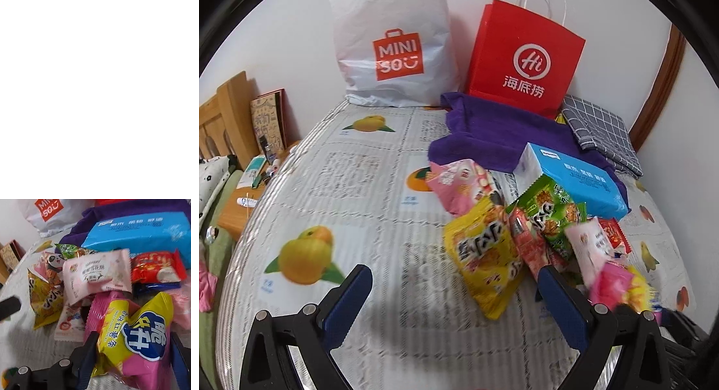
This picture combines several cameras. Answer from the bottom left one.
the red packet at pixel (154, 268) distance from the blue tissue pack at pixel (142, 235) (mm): 52
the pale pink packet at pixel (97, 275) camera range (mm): 141
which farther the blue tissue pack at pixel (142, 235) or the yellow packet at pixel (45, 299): yellow packet
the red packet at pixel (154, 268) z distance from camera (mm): 141
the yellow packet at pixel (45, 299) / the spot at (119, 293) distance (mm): 112
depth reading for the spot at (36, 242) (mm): 518
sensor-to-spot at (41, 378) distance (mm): 73
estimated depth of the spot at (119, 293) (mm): 137
